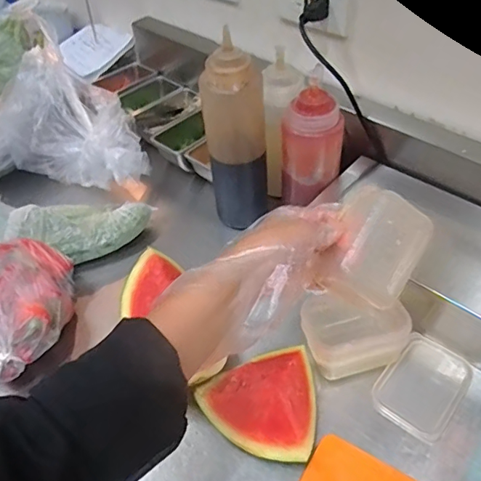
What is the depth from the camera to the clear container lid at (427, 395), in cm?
54.6
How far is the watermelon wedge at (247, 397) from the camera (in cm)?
51.8
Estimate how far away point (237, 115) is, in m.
0.627
